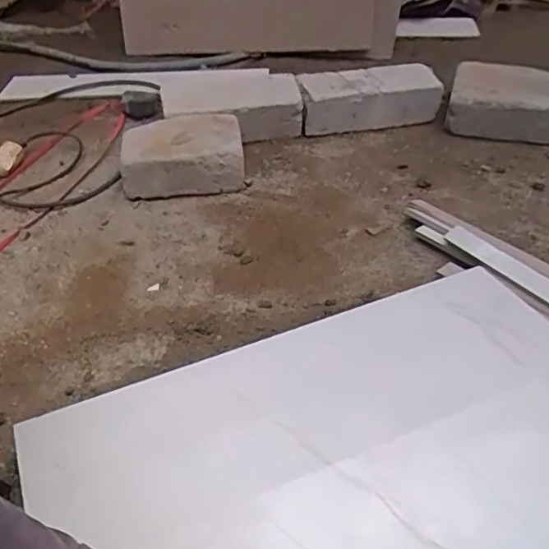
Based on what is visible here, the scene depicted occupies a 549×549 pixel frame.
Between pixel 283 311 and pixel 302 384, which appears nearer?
pixel 302 384

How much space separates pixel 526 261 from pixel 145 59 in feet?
3.427

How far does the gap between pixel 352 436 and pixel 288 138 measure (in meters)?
0.722

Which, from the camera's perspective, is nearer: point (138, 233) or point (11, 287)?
point (11, 287)

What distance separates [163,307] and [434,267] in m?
0.382

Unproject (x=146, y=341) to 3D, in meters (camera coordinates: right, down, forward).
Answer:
(-0.168, 0.088, 0.689)

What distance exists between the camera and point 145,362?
0.665 m

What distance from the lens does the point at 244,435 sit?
500 millimetres

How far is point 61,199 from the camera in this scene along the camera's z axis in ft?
3.082

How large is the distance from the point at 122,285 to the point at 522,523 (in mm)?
573

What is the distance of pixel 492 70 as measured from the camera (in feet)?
3.859

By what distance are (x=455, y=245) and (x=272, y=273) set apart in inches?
10.11

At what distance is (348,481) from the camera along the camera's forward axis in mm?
465

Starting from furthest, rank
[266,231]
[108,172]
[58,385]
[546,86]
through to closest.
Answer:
[546,86], [108,172], [266,231], [58,385]

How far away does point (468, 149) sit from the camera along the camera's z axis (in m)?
1.077

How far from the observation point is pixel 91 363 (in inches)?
25.92

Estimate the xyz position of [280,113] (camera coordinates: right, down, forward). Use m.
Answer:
(0.008, -0.300, 1.064)

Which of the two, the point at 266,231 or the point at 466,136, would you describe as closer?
the point at 266,231

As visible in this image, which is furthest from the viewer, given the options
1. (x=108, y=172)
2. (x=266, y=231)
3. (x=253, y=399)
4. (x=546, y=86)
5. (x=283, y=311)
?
(x=546, y=86)

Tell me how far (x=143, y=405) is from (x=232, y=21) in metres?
1.133

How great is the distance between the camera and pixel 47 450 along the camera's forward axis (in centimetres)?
48.5

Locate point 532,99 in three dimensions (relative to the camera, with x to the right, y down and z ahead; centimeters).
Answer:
(48.0, -32.3, 108.8)

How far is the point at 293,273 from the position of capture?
0.787 metres
